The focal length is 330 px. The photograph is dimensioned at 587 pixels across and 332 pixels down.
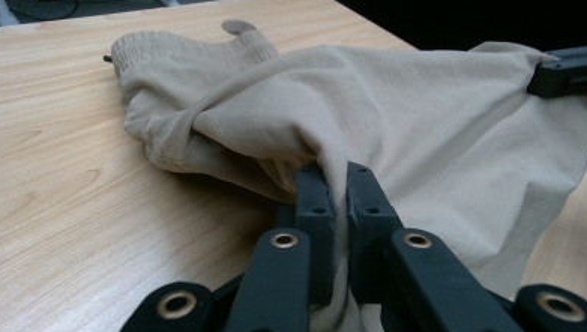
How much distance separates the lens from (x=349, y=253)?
0.087 m

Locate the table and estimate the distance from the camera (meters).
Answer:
[63,199], 0.231 meters

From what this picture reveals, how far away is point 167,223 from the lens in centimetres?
23.6

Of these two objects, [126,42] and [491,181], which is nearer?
[491,181]

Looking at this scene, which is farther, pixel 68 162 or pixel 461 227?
pixel 68 162

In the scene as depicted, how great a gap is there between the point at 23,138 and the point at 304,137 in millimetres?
265

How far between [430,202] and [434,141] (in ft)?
0.102

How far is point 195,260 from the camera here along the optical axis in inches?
8.74

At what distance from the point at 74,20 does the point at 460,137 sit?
43.8cm

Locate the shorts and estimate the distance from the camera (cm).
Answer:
(431, 131), 16.3 cm

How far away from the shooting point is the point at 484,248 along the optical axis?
129 mm

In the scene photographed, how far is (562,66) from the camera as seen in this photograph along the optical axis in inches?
7.87

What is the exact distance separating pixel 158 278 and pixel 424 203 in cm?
16.9

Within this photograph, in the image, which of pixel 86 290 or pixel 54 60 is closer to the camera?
pixel 86 290

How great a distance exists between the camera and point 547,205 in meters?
0.175

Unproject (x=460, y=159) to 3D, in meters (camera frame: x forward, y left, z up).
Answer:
(0.169, -0.088, 0.003)

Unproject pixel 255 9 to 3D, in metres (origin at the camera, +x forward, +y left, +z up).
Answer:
(0.514, 0.059, 0.246)

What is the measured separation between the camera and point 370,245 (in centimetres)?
8.0

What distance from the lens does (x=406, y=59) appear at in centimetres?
17.9
